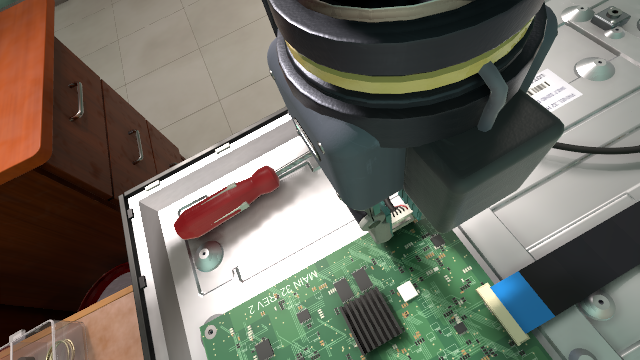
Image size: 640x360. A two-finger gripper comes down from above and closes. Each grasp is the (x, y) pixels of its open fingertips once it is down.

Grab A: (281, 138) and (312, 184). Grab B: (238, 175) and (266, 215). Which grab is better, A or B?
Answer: B

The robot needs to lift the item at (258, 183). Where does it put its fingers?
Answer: [[241, 178], [260, 216]]

